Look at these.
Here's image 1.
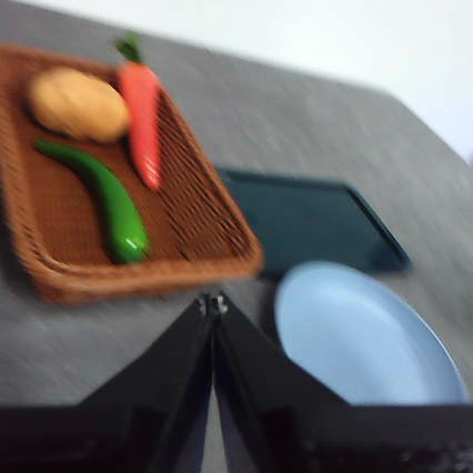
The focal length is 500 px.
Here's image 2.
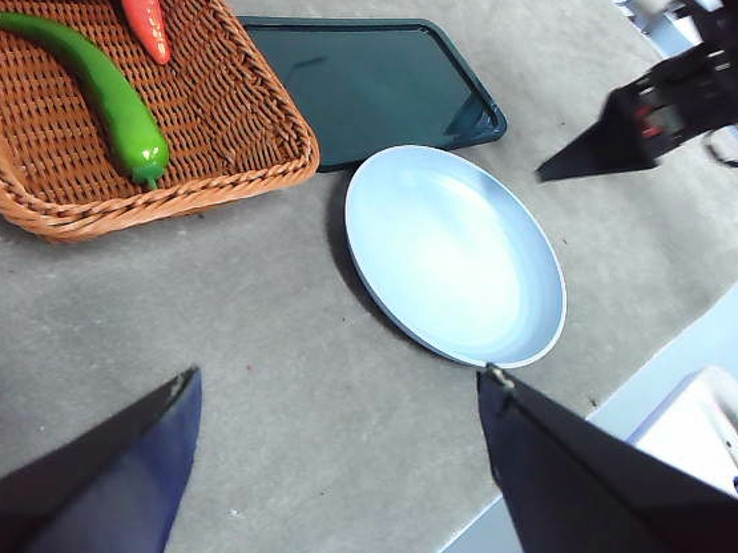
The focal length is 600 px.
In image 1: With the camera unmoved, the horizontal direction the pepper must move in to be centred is right.
